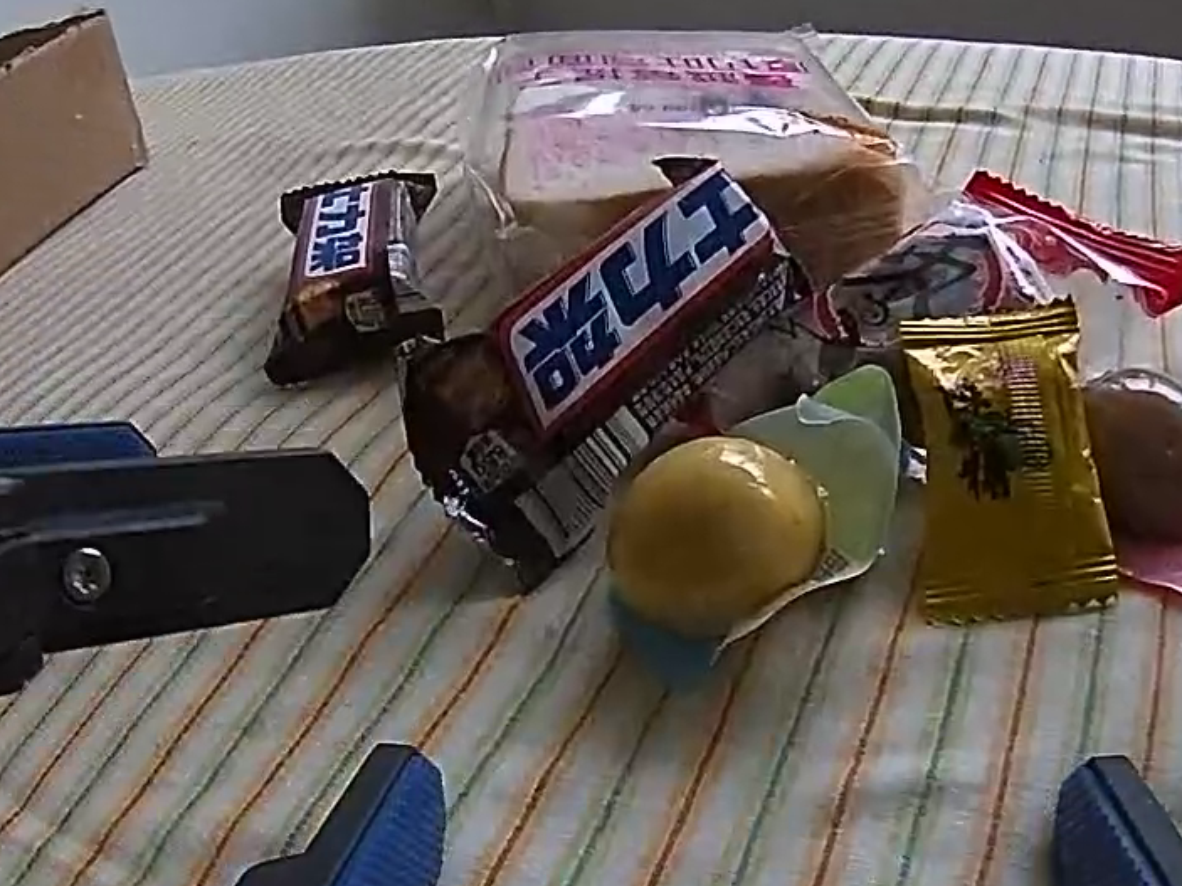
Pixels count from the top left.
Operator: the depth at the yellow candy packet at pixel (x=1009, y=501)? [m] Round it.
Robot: 0.14m
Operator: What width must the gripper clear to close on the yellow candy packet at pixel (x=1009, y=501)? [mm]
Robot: 24mm
